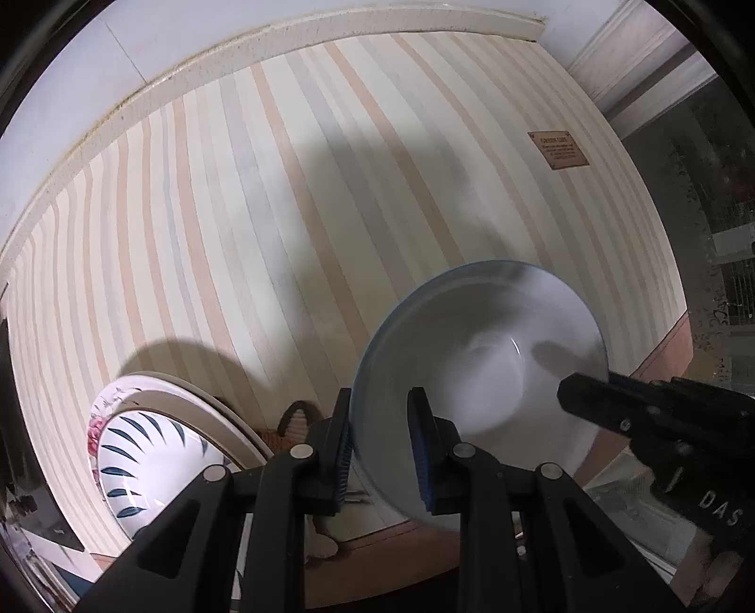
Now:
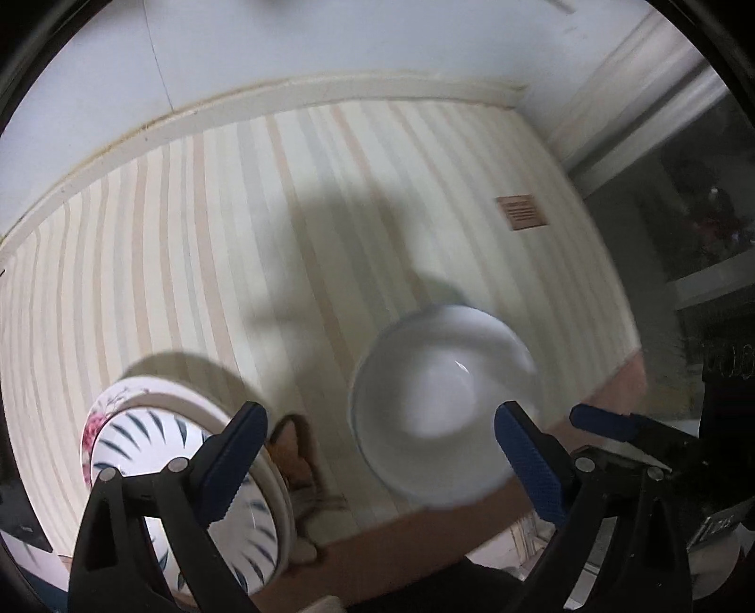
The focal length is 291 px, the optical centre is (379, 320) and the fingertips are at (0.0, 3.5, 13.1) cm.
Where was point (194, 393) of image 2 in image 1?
[184, 392]
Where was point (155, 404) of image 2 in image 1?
[147, 406]
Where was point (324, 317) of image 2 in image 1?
[333, 286]
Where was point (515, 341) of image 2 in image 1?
[576, 299]
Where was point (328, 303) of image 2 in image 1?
[337, 270]
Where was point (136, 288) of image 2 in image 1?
[124, 276]
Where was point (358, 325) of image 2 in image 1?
[375, 293]
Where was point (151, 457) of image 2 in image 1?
[157, 459]
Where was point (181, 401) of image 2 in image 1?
[173, 399]
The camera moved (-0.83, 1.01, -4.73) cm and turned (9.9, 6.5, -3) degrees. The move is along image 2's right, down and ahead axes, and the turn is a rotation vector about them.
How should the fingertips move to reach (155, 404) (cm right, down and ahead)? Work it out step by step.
Same point in image 1: (147, 406)
Lens distortion: too large to triangulate
Estimated depth ≈ 16.0 cm
Right of the camera ≈ -16.5 cm
Down from the camera ≈ 6.2 cm
Offset = (right, down, depth) - fingertips = (-16.5, 6.2, 16.0) - (0.0, 3.5, 13.1) = (-16.5, 2.7, 2.9) cm
If I closed now, would that point be between the fingertips? no
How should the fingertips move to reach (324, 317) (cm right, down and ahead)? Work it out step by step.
Same point in image 1: (333, 286)
Lens distortion: small
Without the rotation = (333, 286) rotated by (-9.9, -6.5, 3) degrees = (299, 333)
Shift in x = 299 - 324 = -25 px
Pixels from centre = 299 - 379 = -80 px
Depth = (focal length · move right - pixels from centre · move ahead) / shift = (291 · (-0.83) - (-80) · (-4.73)) / (-25) = (-241.53 - 378.4) / (-25) = -619.93 / (-25) = 24.8 cm
Right of the camera = (x - centre x) · depth / focal length = (324 - 379) · 24.8 / 291 = -4.7 cm
Down from the camera = (y - centre y) · depth / focal length = (317 - 320) · 24.8 / 291 = -0.3 cm
Offset = (right, down, depth) - fingertips = (-4.7, -0.3, 24.8) - (0.0, 3.5, 13.1) = (-4.7, -3.8, 11.7) cm
If I closed now, would that point be between the fingertips? no
